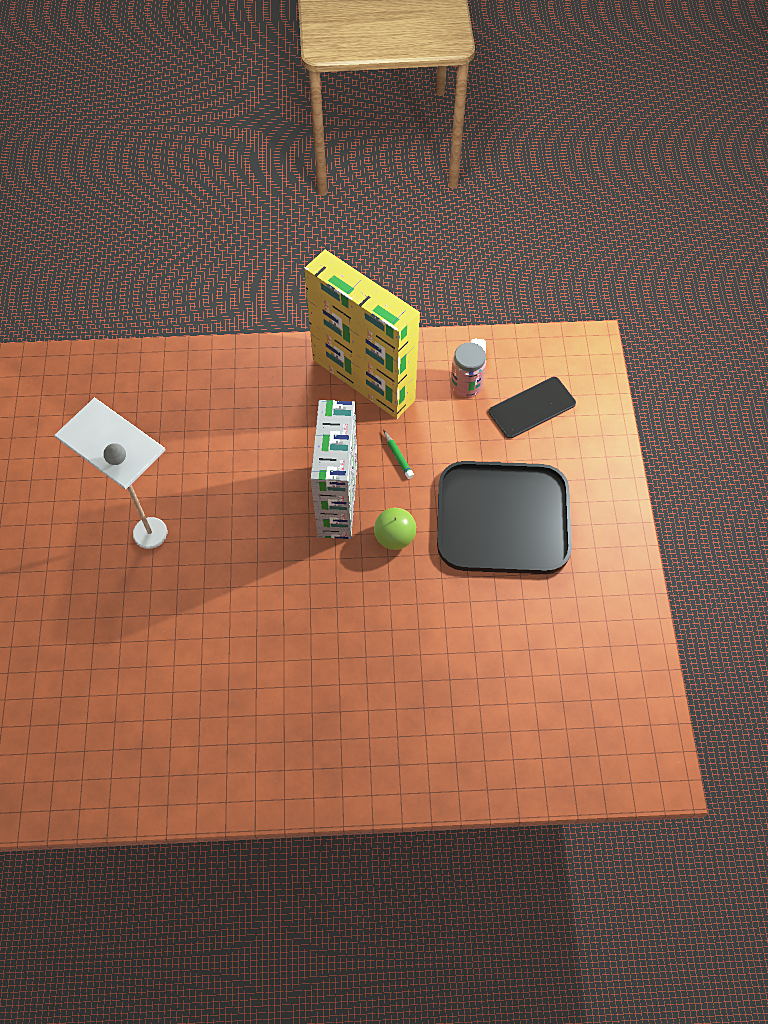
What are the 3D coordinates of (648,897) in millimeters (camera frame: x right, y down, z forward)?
(545, 795, 2168)

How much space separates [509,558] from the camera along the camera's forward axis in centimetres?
183.1

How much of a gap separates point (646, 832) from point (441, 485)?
36.35 inches

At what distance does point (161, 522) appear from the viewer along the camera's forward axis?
185.6cm

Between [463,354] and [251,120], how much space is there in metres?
1.642

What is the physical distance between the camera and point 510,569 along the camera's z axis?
5.936ft

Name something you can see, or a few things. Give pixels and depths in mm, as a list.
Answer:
- jar [468, 369]: 1902 mm

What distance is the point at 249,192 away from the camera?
3.043 metres

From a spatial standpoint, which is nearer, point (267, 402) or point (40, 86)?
point (267, 402)

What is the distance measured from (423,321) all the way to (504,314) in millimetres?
221

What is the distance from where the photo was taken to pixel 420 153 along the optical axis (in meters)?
3.114

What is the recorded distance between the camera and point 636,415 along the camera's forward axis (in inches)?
106.31

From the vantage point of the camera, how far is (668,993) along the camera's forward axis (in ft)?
6.844

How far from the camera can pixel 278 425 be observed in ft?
6.420

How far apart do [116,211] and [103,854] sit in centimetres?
178.0

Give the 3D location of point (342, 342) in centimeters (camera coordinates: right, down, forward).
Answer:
(-7.4, -30.4, 188.7)

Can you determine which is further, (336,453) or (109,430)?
(336,453)

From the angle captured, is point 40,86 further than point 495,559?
Yes
